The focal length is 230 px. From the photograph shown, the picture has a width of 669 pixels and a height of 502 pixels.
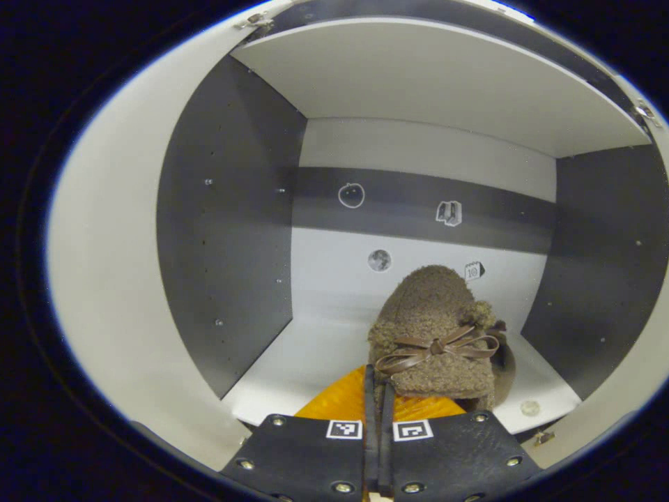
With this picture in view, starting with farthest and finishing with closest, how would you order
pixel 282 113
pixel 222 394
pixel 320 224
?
1. pixel 320 224
2. pixel 282 113
3. pixel 222 394

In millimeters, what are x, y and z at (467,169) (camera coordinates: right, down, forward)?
(218, -161, 304)

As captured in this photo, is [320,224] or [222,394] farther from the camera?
[320,224]

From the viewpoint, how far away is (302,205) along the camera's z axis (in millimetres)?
383

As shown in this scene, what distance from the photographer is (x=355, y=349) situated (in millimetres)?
338

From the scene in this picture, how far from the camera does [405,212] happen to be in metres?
0.346

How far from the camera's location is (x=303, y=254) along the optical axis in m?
0.402

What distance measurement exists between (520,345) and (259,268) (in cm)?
50.7

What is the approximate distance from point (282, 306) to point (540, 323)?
1.678ft

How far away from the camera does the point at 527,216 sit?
0.946 ft

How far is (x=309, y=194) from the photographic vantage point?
37.6 cm

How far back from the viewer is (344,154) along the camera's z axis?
1.144 feet

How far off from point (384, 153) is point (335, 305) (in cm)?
32.0

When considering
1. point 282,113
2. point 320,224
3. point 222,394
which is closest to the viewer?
point 222,394

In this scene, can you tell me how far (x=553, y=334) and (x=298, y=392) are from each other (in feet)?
1.466

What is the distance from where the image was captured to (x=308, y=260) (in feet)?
1.319

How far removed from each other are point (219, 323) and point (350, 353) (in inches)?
8.48

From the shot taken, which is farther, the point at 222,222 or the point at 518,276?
the point at 518,276

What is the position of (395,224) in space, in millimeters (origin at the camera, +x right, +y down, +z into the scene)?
(99, -51, 353)

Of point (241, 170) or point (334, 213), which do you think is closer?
point (241, 170)

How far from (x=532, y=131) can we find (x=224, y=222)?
1.555ft

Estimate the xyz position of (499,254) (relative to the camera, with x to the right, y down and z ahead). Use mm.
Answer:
(292, 5, 318)

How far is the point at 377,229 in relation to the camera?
14.24 inches
